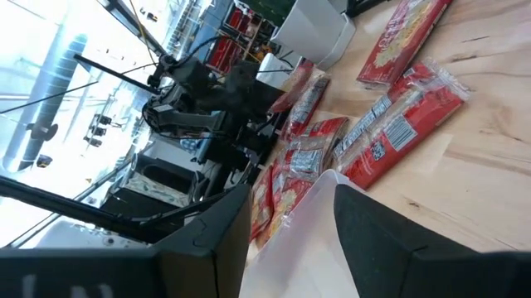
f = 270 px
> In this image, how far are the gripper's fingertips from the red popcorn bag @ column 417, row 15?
359 millimeters away.
